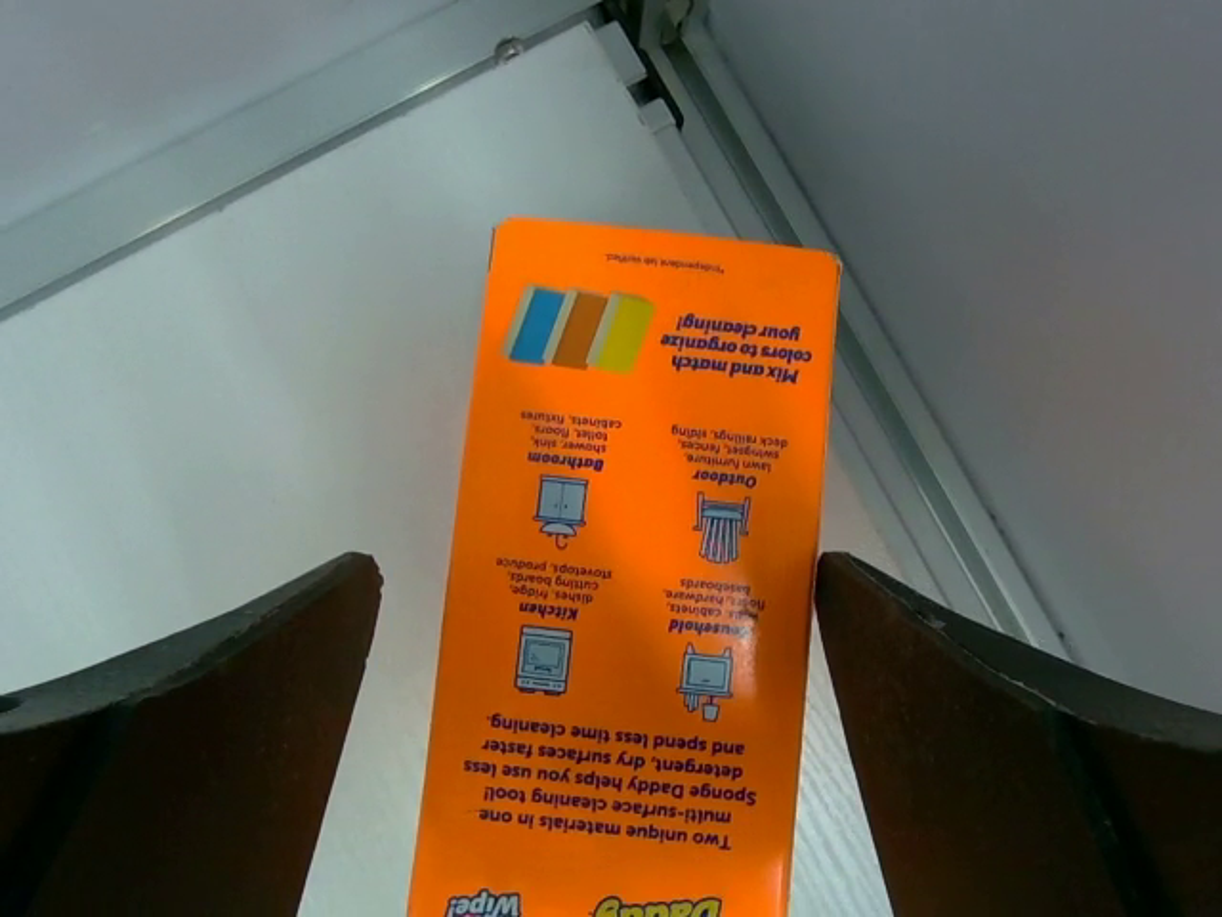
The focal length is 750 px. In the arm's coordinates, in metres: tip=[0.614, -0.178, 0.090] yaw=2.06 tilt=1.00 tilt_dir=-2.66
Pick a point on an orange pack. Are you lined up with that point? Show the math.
Orange pack: at (617, 740)
Going straight down, the gripper lands at: (592, 566)
Gap right in the picture ≈ 0.005 m
Gap up in the picture ≈ -0.032 m
Picture right, in the arm's axes = (cos(yaw), sin(yaw)) = (cos(2.06), sin(2.06)) = (-0.470, 0.883)
Picture up, in the arm's axes = (-sin(yaw), cos(yaw)) = (-0.883, -0.470)
Move = gap right * picture right + gap up * picture up = 0.005 * (-0.470, 0.883) + (-0.032) * (-0.883, -0.470) = (0.026, 0.019) m
Goal = tip + move = (0.614, -0.178) + (0.026, 0.019) = (0.640, -0.159) m
Length of the move = sqrt(0.026^2 + 0.019^2) = 0.032 m
Lined up (within 0.02 m)? 0.032 >= 0.02, so no
